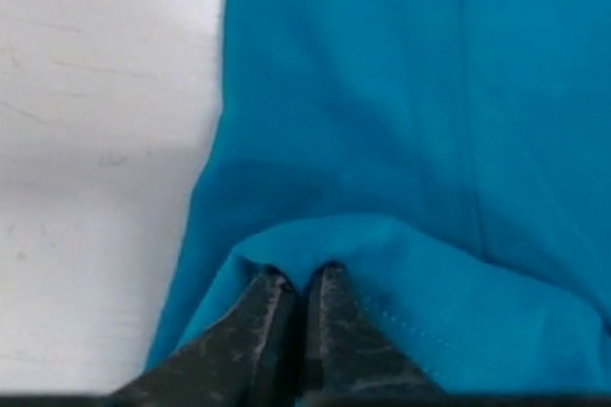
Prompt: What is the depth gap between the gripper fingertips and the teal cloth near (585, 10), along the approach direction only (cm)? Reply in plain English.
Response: Measured along the approach axis, the fingertips are short of the teal cloth near (585, 10) by 9.3 cm.

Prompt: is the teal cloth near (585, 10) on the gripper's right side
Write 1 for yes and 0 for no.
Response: 1

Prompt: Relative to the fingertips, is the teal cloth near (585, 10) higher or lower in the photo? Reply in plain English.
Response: In the photo, the teal cloth near (585, 10) appears higher than the fingertips.

